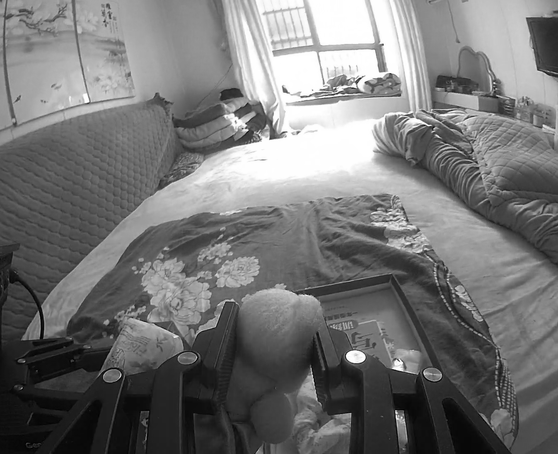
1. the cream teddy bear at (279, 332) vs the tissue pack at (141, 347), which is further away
tissue pack
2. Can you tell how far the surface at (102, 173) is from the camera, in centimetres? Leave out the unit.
100.8
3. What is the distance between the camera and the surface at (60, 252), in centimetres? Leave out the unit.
68.9
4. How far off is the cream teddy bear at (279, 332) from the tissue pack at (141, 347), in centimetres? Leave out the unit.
11.5
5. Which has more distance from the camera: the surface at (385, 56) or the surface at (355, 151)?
surface at (385, 56)
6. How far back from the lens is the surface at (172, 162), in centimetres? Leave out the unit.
168.0
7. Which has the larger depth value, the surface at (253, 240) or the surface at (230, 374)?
surface at (253, 240)
